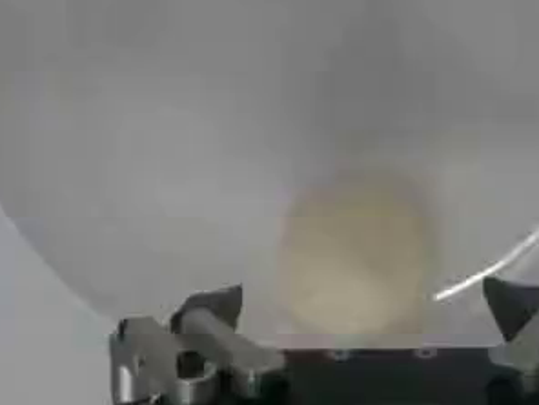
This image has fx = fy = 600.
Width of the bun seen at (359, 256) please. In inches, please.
Edge to edge, the bun seen at (359, 256) spans 3.4 inches.
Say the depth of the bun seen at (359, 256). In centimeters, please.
The bun seen at (359, 256) has a depth from the camera of 31.8 centimeters.
